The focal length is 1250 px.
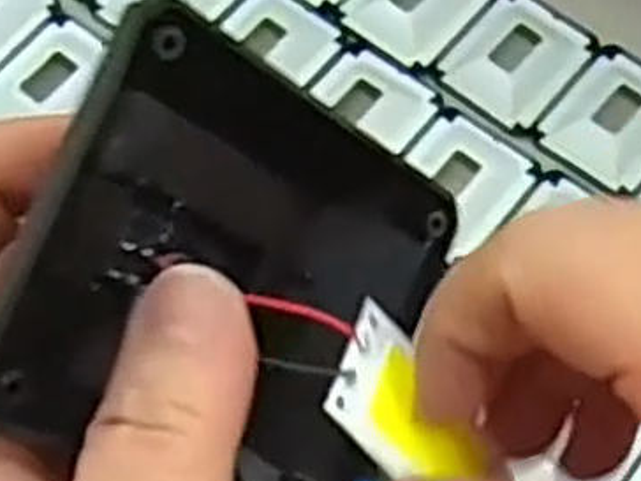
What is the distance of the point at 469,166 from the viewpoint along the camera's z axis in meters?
0.677

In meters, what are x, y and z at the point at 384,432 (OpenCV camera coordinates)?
(0.011, 0.032, 0.207)

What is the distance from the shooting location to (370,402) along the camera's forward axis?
0.206m

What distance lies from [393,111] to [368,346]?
48.8 centimetres

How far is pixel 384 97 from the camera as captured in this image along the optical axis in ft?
2.290

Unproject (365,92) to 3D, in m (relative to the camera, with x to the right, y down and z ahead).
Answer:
(0.026, -0.083, 0.702)

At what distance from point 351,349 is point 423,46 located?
529 mm

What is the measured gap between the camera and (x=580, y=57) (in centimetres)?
71.0

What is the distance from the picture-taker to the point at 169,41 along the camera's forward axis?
18.0cm

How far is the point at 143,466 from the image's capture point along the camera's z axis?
172 mm

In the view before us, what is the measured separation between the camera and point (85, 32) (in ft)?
2.443

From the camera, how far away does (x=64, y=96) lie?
0.711 meters

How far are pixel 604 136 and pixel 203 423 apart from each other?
537 millimetres

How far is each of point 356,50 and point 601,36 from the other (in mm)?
143

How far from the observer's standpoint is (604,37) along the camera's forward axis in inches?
28.40

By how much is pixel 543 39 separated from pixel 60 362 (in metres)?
0.568

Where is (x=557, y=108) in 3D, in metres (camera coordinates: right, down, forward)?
(0.133, -0.074, 0.696)
